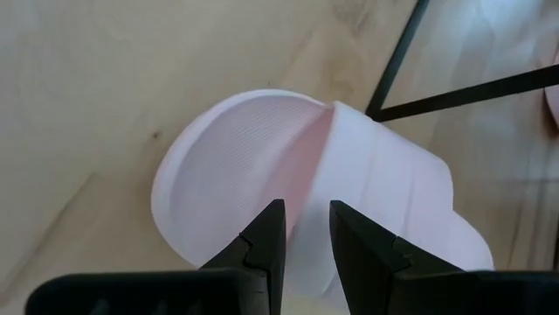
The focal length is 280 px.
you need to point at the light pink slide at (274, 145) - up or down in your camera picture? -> up
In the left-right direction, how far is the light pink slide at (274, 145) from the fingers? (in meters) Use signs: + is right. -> -0.014
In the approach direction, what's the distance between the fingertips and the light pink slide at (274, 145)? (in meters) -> 0.034
